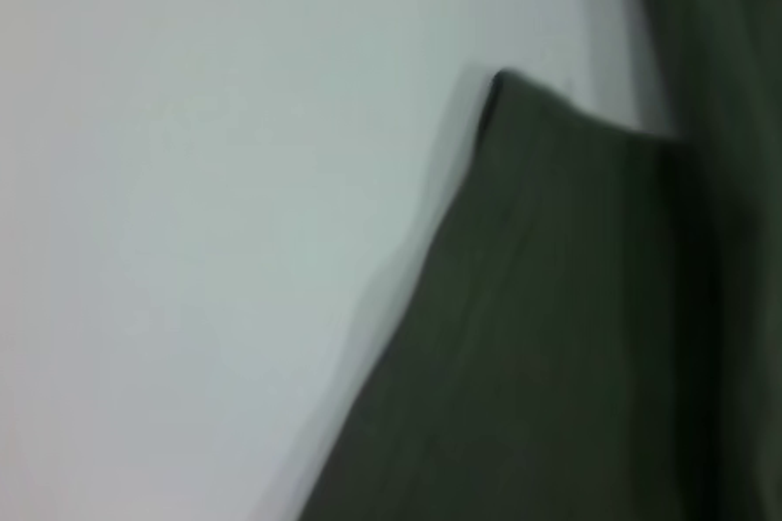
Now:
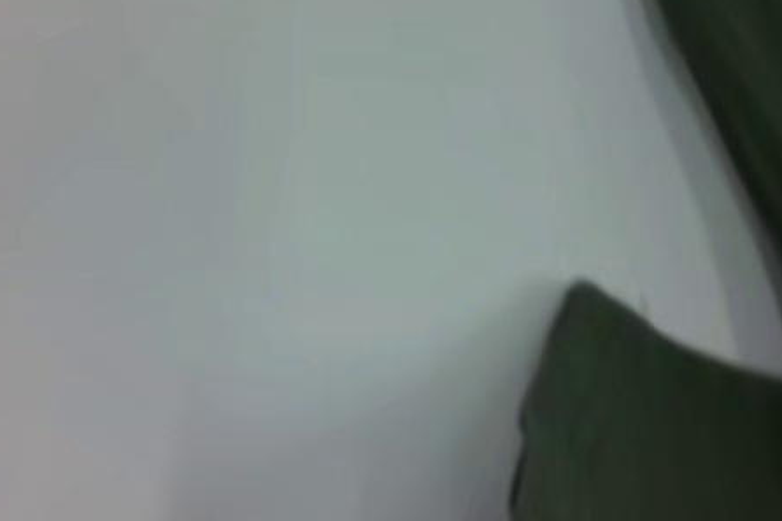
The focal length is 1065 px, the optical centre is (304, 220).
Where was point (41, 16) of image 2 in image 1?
out of view
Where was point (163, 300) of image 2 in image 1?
out of view
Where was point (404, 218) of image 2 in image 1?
out of view
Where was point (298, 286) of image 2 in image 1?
out of view
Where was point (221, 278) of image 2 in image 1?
out of view
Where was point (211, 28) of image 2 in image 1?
out of view
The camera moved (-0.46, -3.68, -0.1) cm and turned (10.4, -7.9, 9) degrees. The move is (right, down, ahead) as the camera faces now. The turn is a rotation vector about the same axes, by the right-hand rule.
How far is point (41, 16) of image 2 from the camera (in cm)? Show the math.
Same point in image 1: out of view, so can't triangulate
Depth ≈ 30.4 cm
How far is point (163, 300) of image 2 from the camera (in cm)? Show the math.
Same point in image 1: out of view, so can't triangulate
Depth ≈ 26.5 cm
